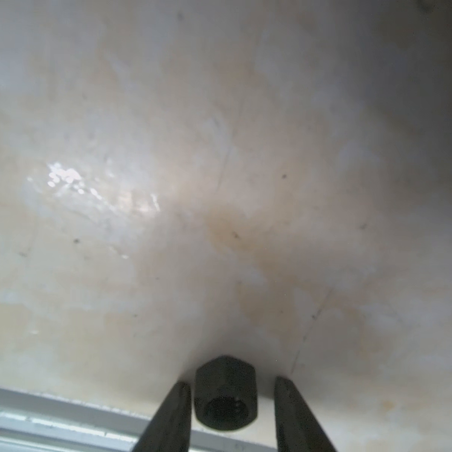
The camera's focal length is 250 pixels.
How wide does the hand have to open to take the black nut? Answer in centimeters.
2.0

